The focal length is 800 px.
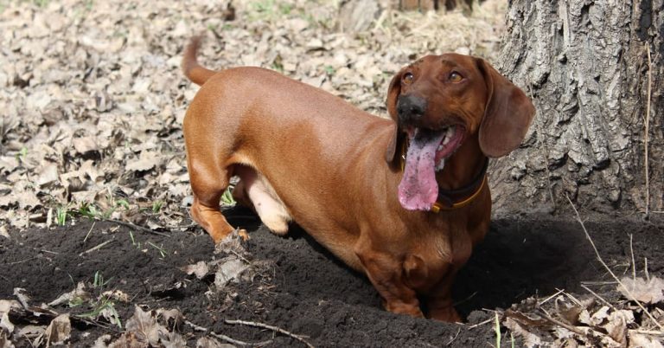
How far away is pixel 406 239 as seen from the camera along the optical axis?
3.63 meters

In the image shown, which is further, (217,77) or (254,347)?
(217,77)

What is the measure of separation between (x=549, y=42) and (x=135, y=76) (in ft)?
13.2

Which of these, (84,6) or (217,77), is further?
(84,6)

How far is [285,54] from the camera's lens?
6941 mm

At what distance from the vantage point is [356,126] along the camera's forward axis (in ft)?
13.4

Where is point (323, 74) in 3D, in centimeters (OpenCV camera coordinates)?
(-7, -81, 650)

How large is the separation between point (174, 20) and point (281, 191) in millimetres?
4233

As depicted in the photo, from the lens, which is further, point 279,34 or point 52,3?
point 52,3

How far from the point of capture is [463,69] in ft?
10.8

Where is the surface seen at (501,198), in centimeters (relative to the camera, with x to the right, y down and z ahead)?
(95, 14, 446)

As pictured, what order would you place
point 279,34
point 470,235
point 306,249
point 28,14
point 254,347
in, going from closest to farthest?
1. point 254,347
2. point 470,235
3. point 306,249
4. point 279,34
5. point 28,14

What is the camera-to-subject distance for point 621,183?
4.13m

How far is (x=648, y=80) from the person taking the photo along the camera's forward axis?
13.0ft

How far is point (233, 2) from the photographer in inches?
330

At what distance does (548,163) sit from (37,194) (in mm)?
3110

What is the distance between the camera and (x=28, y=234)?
439cm

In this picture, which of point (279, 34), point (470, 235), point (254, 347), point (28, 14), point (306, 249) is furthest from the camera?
point (28, 14)

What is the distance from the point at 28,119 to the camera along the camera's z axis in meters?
6.16

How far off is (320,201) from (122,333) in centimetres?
145

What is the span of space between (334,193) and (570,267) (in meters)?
1.24

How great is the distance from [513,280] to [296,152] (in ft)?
4.32

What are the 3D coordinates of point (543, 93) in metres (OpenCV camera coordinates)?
(1.11, -0.42, 4.18)
